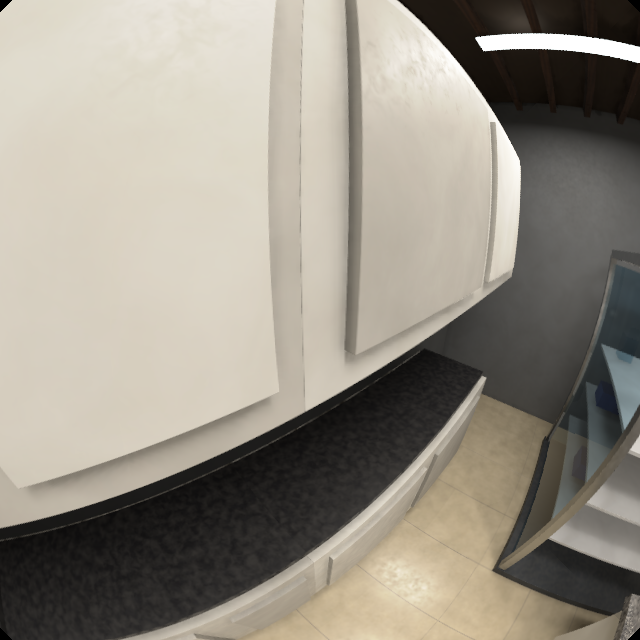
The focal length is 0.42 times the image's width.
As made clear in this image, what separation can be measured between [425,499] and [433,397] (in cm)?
106.7

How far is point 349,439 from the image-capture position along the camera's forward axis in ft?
5.19

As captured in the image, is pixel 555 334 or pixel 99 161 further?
pixel 555 334

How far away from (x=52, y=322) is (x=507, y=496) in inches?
125.87

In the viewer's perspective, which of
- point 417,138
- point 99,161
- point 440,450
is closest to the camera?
point 99,161

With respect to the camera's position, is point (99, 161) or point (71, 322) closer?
point (99, 161)

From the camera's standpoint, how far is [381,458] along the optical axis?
1.42 meters

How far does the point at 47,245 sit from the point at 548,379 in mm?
4143

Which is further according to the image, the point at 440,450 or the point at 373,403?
the point at 373,403

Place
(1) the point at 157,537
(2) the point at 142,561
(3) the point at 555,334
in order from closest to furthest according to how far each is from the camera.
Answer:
(2) the point at 142,561 < (1) the point at 157,537 < (3) the point at 555,334

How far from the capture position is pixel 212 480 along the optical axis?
48.53 inches

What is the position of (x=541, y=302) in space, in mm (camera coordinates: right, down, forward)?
(2729, -216, 2505)

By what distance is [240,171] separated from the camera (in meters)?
0.25

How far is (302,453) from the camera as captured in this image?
1.47m

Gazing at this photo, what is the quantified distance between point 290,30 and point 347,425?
1882 mm

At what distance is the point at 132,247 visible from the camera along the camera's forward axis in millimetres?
205

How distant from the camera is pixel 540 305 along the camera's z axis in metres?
2.52

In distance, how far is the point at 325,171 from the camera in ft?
1.19

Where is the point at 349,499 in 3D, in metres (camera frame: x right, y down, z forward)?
(0.153, 0.929, 1.165)

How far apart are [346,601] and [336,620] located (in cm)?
17.8

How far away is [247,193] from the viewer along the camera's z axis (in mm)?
269

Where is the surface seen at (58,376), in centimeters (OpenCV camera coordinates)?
(-26.4, 5.7, 17.4)

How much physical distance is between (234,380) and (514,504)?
117.03 inches
